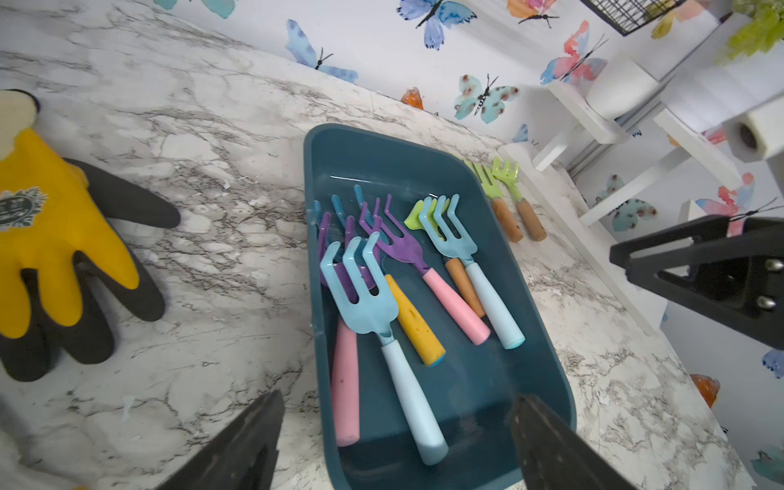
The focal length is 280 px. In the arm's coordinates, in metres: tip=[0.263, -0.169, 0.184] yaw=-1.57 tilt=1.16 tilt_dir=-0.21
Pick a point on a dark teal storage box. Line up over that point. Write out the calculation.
Dark teal storage box: at (472, 385)
Going straight down, the gripper lands at: (324, 433)
Gap right in the picture ≈ 0.173 m
Gap up in the picture ≈ 0.054 m
Picture right, in the arm's axes = (cos(yaw), sin(yaw)) = (cos(-1.57), sin(-1.57)) = (0.001, -1.000)
Picture up, in the arm's axes = (-sin(yaw), cos(yaw)) = (1.000, 0.001)
Move = gap right × picture right + gap up × picture up = 0.173 × (0.001, -1.000) + 0.054 × (1.000, 0.001) = (0.054, -0.173) m
Target = tip + move = (0.263, -0.169) + (0.054, -0.173) = (0.317, -0.342) m
Length of the move = √(0.054² + (-0.173)²) = 0.181 m
Lined up to begin with (within 0.02 m)? 0.181 ≥ 0.02, so no
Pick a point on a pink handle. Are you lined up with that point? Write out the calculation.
Pink handle: at (458, 308)
Going straight down, the gripper lands at: (324, 433)
Gap right in the picture ≈ 0.152 m
Gap up in the picture ≈ 0.127 m
Picture right, in the arm's axes = (cos(yaw), sin(yaw)) = (cos(-1.57), sin(-1.57)) = (0.001, -1.000)
Picture up, in the arm's axes = (-sin(yaw), cos(yaw)) = (1.000, 0.001)
Move = gap right × picture right + gap up × picture up = 0.152 × (0.001, -1.000) + 0.127 × (1.000, 0.001) = (0.127, -0.152) m
Target = tip + move = (0.263, -0.169) + (0.127, -0.152) = (0.390, -0.321) m
Length of the move = √(0.127² + (-0.152)²) = 0.198 m
Lined up (within 0.02 m)? 0.198 ≥ 0.02, so no
